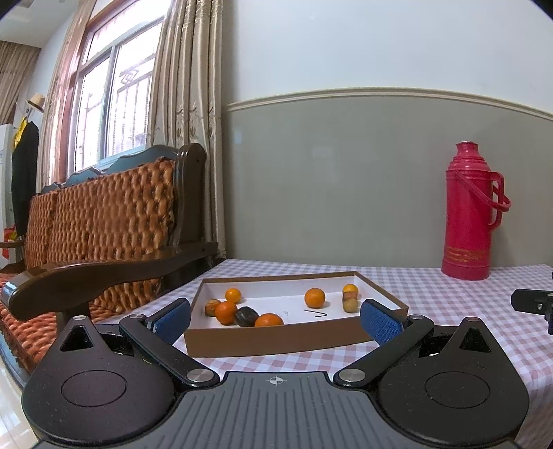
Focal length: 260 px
[INFO] camera range to the surface at [188, 172]: 76.4 cm
[INFO] estimated depth of the surface at [341, 45]: 69.8 cm
[INFO] the surface at [139, 181] camera distance: 79.5 cm
[INFO] lens-to-surface at [317, 130] distance: 76.5 cm
